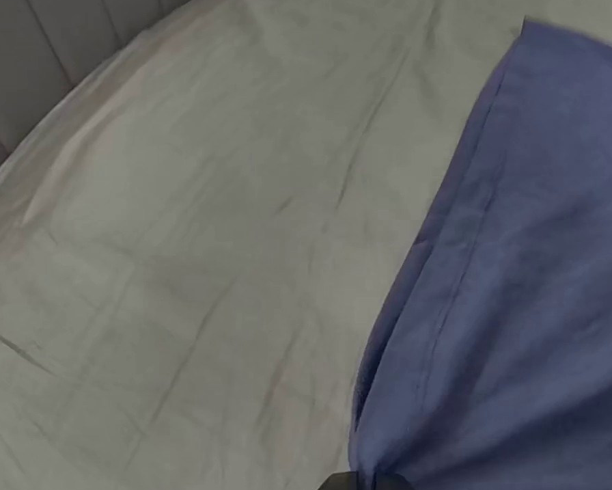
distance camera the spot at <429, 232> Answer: approx. 8.0in
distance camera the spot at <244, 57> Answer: approx. 16.0in
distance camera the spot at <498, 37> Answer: approx. 13.6in
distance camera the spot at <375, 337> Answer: approx. 6.7in
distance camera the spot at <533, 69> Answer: approx. 11.6in
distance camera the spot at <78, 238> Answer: approx. 11.0in
